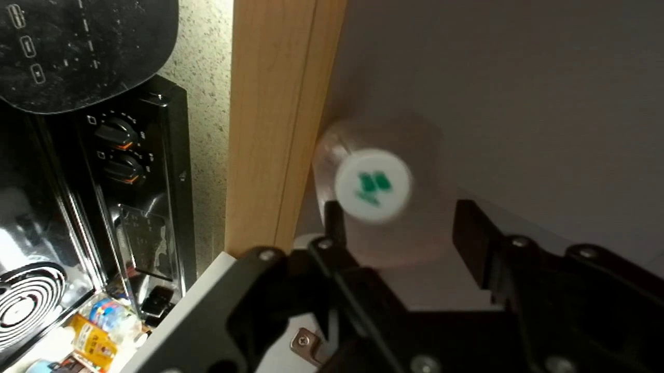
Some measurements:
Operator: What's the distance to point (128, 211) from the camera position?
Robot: 0.772 meters
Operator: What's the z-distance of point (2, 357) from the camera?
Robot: 0.909 meters
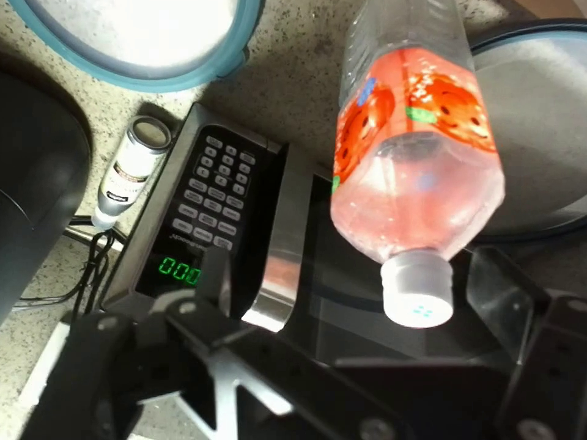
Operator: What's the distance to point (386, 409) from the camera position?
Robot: 0.074 meters
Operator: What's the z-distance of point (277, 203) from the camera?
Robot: 0.392 meters
